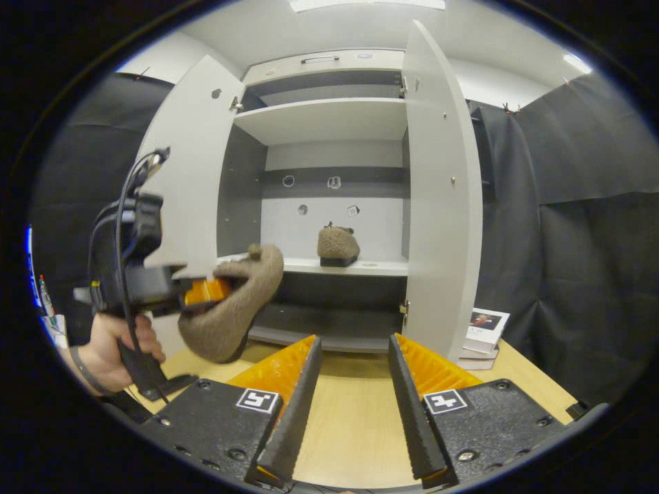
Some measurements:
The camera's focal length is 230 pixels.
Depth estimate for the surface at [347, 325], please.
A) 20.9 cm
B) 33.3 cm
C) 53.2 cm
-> C
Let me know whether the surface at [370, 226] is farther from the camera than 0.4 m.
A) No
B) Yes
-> B
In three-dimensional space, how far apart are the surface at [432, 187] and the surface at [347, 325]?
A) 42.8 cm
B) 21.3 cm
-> A
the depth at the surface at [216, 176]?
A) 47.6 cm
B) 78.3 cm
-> A
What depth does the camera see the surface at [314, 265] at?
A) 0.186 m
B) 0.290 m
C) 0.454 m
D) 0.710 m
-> C
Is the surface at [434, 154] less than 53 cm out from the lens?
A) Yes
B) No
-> A
